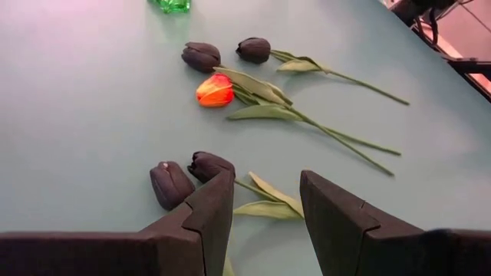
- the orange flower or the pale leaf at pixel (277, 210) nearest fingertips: pale leaf
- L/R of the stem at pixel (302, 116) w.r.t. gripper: right
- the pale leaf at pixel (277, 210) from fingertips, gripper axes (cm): right: 2, down: 10, forward: 12
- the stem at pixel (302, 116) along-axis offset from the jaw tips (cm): 23
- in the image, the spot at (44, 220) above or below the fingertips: below
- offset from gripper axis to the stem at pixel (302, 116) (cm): right: 6, down: 3
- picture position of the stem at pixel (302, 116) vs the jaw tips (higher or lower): higher
